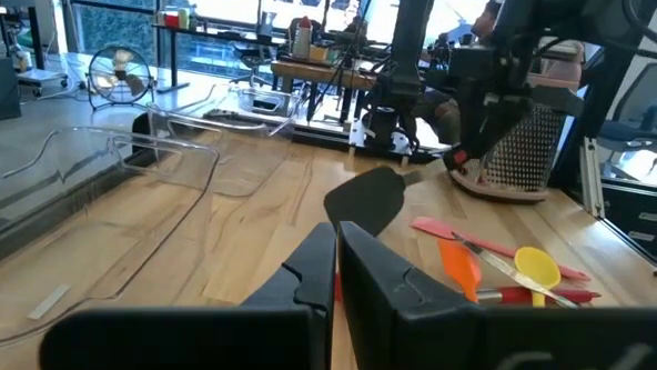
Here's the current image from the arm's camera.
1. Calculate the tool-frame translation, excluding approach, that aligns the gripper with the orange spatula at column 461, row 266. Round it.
15 cm right and 15 cm down
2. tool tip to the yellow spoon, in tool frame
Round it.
24 cm right, 16 cm down and 23 cm forward
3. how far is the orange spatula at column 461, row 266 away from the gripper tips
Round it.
30 cm
